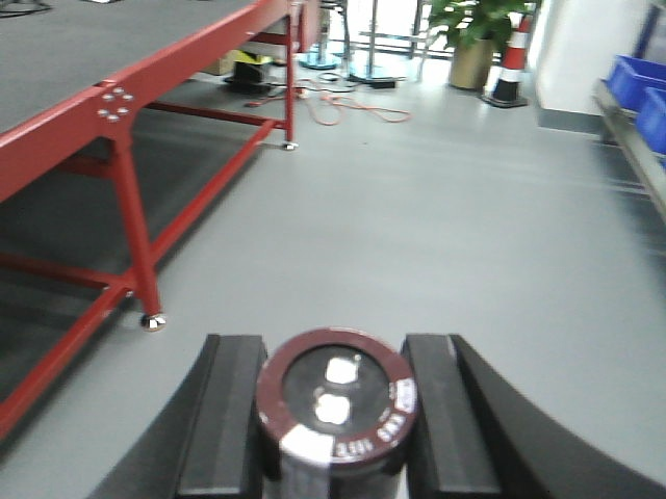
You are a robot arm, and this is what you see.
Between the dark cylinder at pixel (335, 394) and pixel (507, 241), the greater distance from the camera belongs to pixel (507, 241).
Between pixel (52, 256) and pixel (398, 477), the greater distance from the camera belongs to pixel (52, 256).
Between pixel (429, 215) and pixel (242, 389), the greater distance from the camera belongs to pixel (429, 215).
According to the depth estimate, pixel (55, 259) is 1.87 meters from the camera.
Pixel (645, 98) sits 2.08 meters from the camera.
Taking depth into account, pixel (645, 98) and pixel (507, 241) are 0.81 meters apart.
